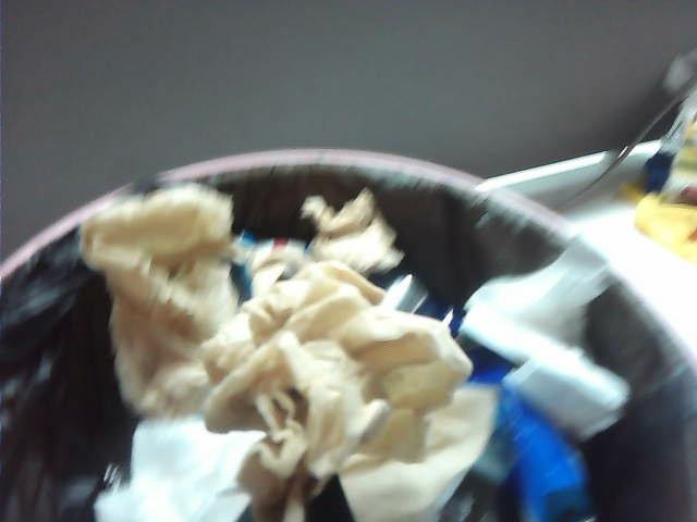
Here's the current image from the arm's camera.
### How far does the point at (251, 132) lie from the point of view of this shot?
47.1 cm

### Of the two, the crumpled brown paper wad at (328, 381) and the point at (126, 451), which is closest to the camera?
The crumpled brown paper wad at (328, 381)

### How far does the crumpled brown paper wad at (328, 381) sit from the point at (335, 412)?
0.7 cm

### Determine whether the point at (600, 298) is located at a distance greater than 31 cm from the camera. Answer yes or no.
No

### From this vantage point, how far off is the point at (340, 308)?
11.1 cm

